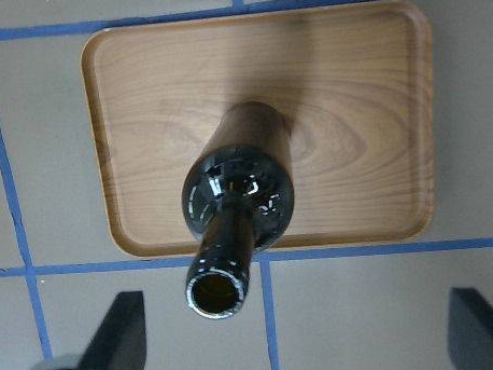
In order to align with the bottle, should the arm translate left or right?
left
Tell me the sideways offset of the tray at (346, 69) relative to the end effector. Give it in centimeters. Roughly is fine. Digits only. Count right as positive.
7
in my own camera frame should I move up or down so I'm pointing straight at the tray
up
From the fingertips, how far forward (along the gripper axis) is the tray? Give it in centimeters. Roughly is fine. Digits only.
29
How far in the gripper's pointing direction does the bottle lie beyond the fingertips? Give it in centimeters. Roughly is fine. Digits only.
13
